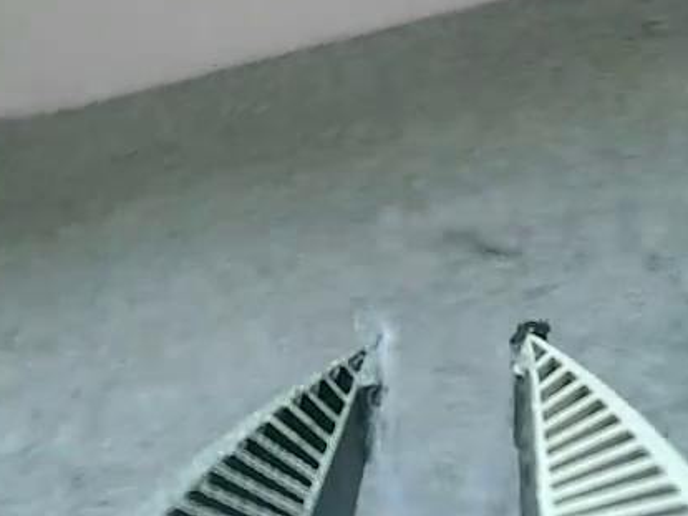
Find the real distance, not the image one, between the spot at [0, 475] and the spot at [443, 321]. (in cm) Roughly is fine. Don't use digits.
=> Nineteen centimetres
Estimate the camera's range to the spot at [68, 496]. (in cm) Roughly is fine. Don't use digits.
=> Twenty-nine centimetres
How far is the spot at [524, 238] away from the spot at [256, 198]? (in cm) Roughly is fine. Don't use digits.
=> Fourteen centimetres
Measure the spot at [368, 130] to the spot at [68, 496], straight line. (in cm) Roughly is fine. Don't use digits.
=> Twenty-one centimetres
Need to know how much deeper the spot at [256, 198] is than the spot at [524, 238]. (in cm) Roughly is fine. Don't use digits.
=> Nine centimetres
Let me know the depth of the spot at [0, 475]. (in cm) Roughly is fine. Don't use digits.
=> Thirty-one centimetres
